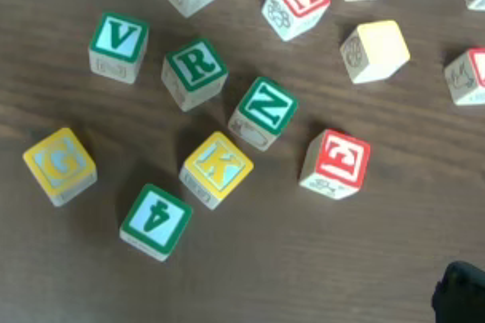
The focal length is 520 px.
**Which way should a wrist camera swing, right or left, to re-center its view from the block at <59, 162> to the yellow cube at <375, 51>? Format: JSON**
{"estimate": "right"}

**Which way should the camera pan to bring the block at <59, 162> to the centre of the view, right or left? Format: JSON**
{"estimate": "left"}

